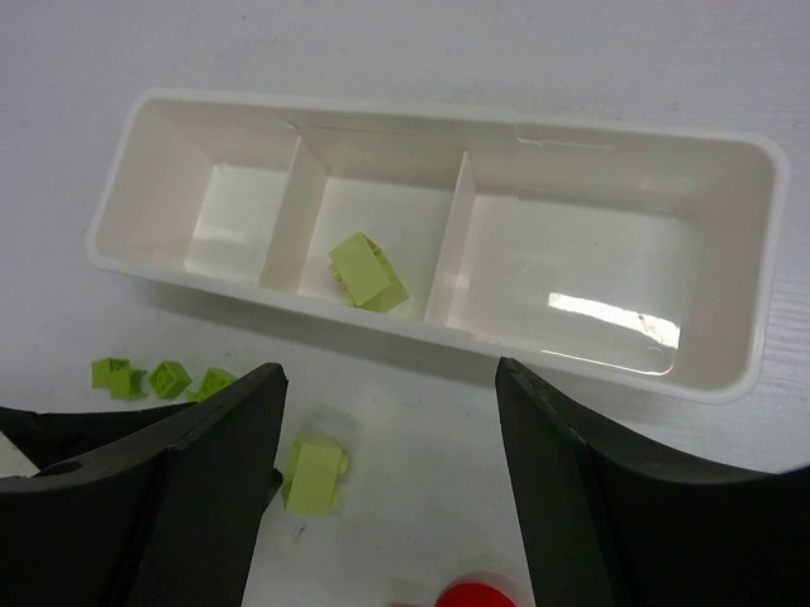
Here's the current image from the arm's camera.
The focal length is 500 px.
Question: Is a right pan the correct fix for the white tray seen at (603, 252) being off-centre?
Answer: yes

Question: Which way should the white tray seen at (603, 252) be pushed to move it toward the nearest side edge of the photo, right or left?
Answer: right

